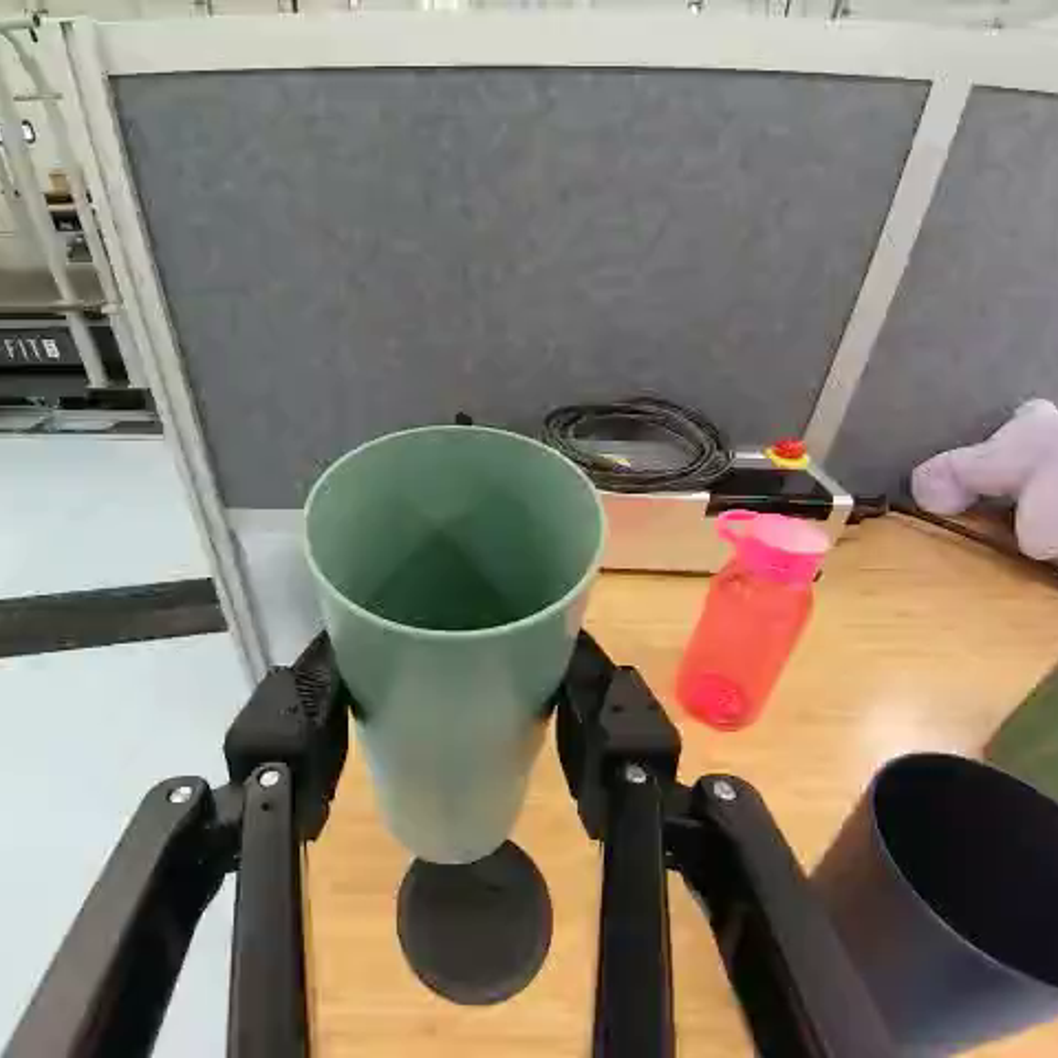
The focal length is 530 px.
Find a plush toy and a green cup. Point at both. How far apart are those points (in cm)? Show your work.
Plush toy: at (1045, 452), depth ~ 56.3 cm
Green cup: at (452, 538), depth ~ 18.7 cm
Gap across the image ~ 66.2 cm
Depth gap = 56.3 - 18.7 = 37.6 cm
Total distance = sqrt(gap across the image**2 + depth gap**2) = sqrt(66.2**2 + 37.6**2) = 76.1 cm
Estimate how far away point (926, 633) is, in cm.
50.7
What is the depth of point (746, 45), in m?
0.475
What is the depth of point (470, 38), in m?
0.482
